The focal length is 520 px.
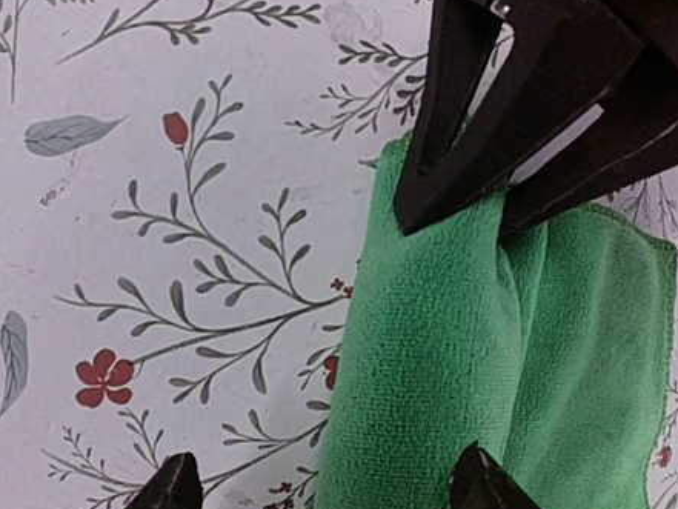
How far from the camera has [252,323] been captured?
155 millimetres

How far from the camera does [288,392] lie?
157 millimetres

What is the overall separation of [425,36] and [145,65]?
10.4 cm

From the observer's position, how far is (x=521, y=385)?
0.168m

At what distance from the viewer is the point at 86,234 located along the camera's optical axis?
139 mm

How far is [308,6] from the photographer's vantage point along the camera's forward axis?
16.9 centimetres

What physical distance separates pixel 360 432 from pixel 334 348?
4.6cm

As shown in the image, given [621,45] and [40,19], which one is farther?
[40,19]

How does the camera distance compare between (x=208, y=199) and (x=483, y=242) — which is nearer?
(x=483, y=242)

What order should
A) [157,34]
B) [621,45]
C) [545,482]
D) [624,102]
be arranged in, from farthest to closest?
[545,482] → [157,34] → [624,102] → [621,45]

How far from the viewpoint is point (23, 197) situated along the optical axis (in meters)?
0.133

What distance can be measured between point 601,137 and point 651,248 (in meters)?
0.120

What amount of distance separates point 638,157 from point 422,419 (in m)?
0.078

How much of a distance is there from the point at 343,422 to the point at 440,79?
9.0 centimetres

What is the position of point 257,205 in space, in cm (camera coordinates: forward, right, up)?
(15.8, -2.5, 1.5)

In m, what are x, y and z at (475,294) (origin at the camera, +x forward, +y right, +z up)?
(0.122, 0.033, -0.010)

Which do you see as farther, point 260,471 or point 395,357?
point 260,471

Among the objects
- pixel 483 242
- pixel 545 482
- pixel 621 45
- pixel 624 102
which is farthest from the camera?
pixel 545 482

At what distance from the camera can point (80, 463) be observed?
13.3cm

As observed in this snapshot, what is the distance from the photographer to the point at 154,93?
0.488 ft

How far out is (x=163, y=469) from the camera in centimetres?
8.6

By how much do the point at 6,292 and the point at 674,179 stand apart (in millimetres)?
295

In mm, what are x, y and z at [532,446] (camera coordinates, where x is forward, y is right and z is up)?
(168, 68, -68)
